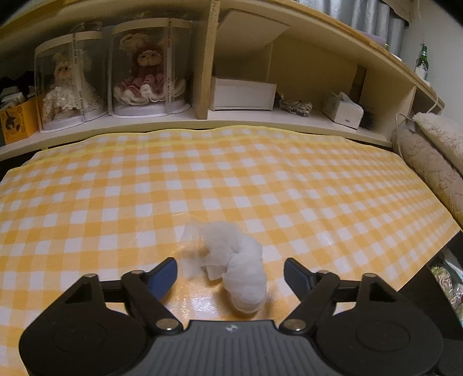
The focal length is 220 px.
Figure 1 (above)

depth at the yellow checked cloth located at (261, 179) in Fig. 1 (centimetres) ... 30.5
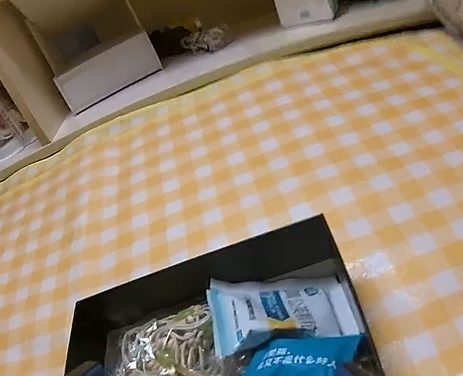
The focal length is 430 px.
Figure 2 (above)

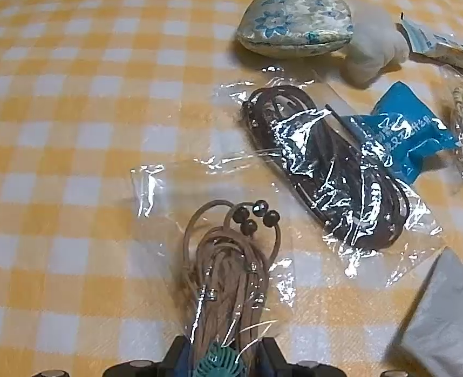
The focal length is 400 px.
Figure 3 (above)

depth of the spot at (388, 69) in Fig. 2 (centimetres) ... 50.9
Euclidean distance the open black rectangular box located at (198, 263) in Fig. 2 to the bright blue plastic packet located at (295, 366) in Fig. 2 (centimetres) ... 10.6
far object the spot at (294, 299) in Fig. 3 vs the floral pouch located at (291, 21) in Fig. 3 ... floral pouch located at (291, 21) in Fig. 3
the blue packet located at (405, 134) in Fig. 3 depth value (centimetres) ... 24.5
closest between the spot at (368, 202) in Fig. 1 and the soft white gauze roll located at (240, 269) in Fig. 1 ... soft white gauze roll located at (240, 269) in Fig. 1
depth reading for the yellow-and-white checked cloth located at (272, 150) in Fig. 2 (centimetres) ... 45.8
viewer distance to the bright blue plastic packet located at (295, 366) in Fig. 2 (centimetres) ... 21.8
